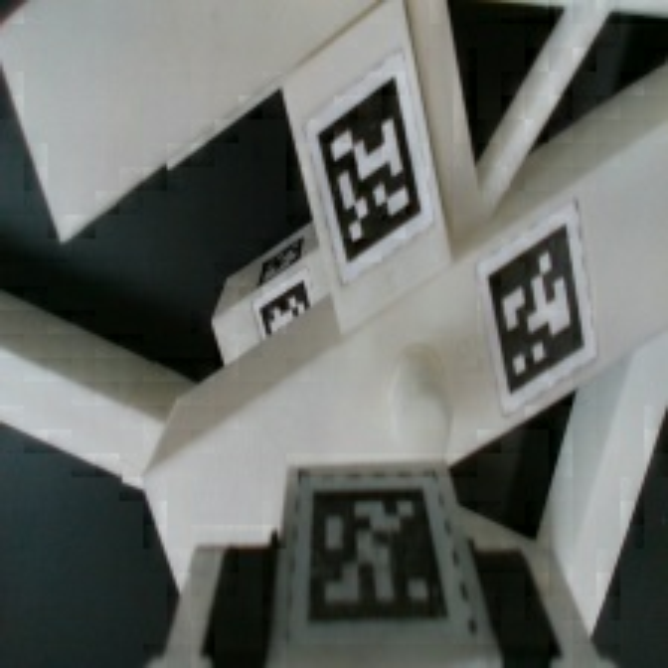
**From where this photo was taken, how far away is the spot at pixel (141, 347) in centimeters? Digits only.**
22.7

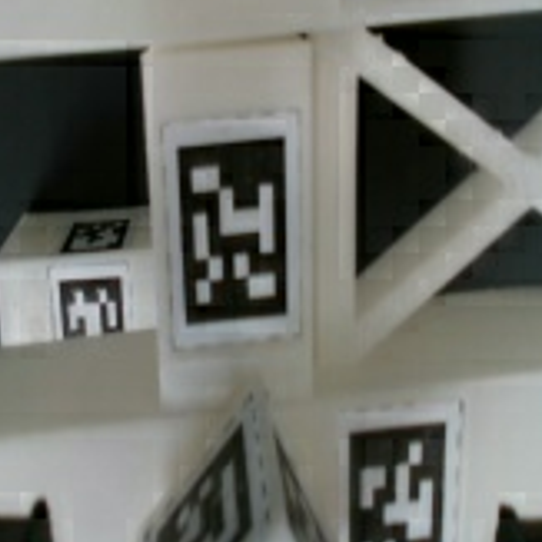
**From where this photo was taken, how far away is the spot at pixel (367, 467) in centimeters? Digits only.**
11.1

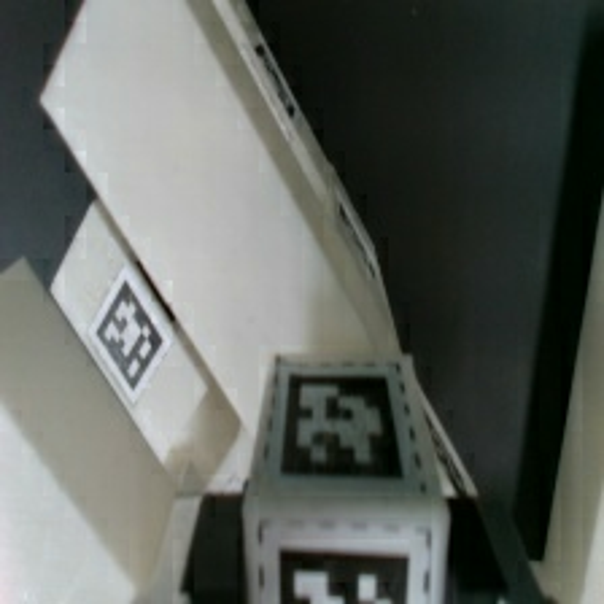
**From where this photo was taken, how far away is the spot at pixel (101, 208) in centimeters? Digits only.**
16.3

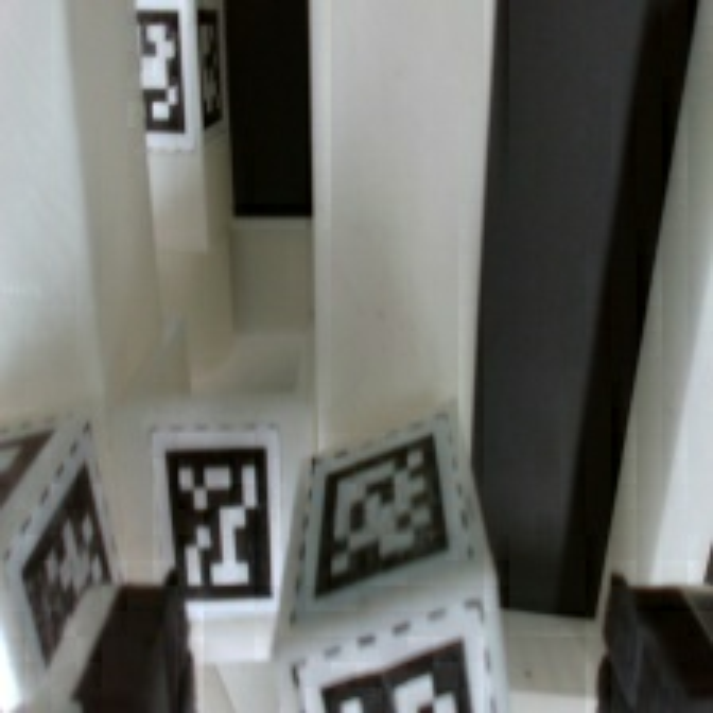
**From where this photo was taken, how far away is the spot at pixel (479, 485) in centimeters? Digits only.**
21.1

